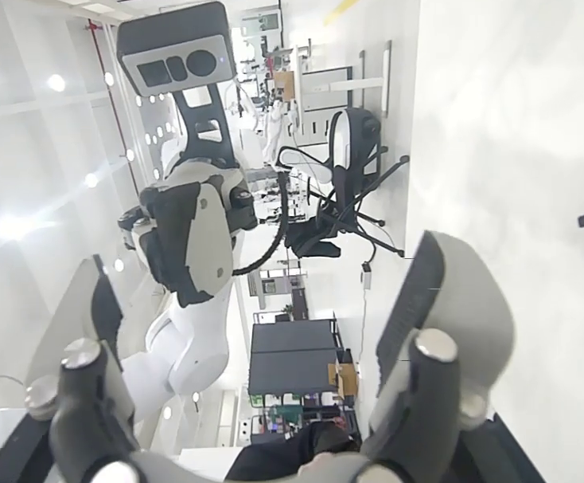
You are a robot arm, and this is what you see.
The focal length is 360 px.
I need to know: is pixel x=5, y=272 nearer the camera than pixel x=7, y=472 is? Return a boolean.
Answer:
false
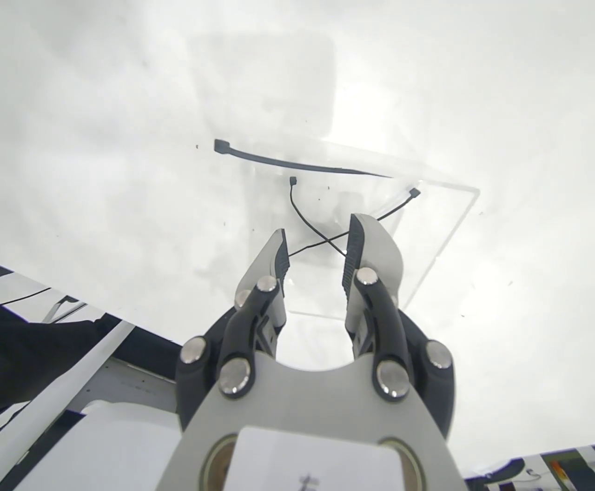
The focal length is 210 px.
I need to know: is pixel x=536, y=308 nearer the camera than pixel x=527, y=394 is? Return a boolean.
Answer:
true
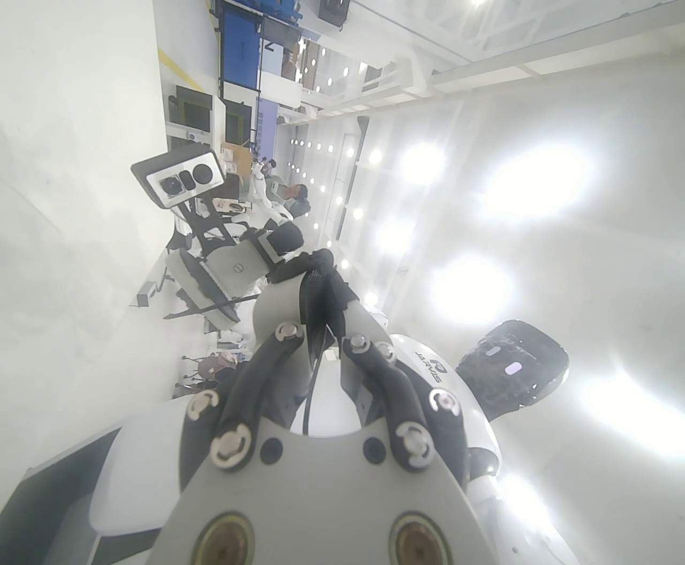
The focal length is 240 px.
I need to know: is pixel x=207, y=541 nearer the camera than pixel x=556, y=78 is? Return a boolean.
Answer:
true
